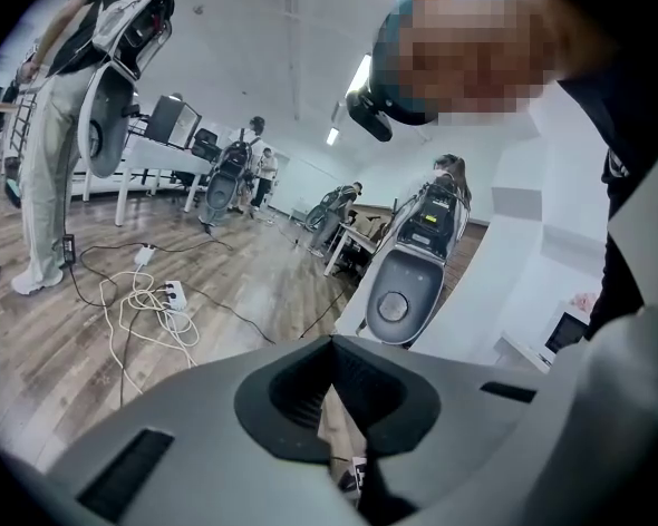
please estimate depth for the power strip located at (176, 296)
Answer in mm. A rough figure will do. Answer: 797
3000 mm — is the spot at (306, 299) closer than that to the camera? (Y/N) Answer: Y.
